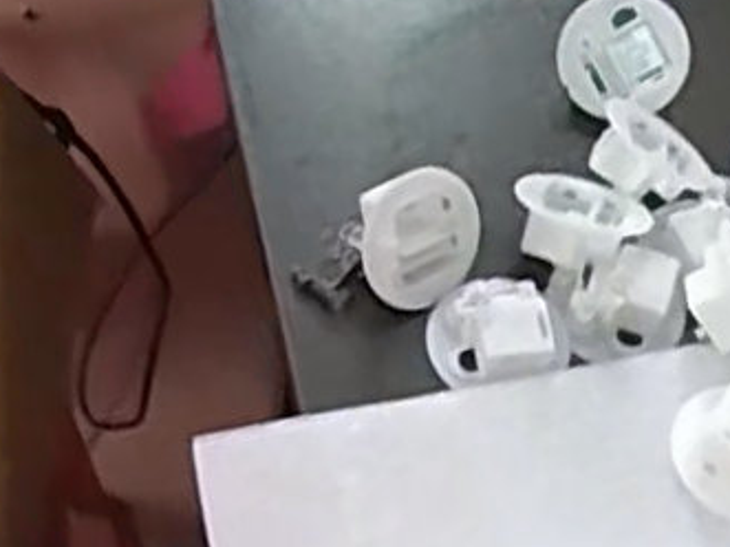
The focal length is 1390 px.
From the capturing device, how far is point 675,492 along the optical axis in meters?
0.299

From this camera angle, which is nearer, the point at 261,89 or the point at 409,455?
the point at 409,455

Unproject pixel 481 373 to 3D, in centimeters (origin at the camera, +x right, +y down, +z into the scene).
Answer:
(2.7, 2.3, 31.8)

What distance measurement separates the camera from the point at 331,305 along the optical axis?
0.336m

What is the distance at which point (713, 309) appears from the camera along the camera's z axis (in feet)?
1.035

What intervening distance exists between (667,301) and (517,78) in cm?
8.3

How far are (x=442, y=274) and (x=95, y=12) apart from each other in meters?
1.119

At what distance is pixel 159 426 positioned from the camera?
1.042 m

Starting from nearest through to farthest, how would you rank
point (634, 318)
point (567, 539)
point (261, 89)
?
point (567, 539), point (634, 318), point (261, 89)

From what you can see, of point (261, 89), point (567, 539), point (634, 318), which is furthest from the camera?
point (261, 89)

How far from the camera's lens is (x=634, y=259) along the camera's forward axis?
33.1 cm

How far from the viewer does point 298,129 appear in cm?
36.4

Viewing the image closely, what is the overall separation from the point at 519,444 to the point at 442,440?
17 millimetres

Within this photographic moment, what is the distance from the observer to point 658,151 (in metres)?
0.355

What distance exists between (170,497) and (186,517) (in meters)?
0.022

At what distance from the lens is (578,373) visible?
1.039 ft

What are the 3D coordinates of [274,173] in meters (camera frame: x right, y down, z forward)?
(-0.023, -0.025, 0.354)

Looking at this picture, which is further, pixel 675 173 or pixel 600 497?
pixel 675 173

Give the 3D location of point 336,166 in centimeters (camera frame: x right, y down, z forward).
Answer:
(-0.7, -2.7, 35.4)

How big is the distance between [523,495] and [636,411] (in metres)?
0.034

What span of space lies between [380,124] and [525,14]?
6.0 cm

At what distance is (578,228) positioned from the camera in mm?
326

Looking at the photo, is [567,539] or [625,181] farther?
[625,181]
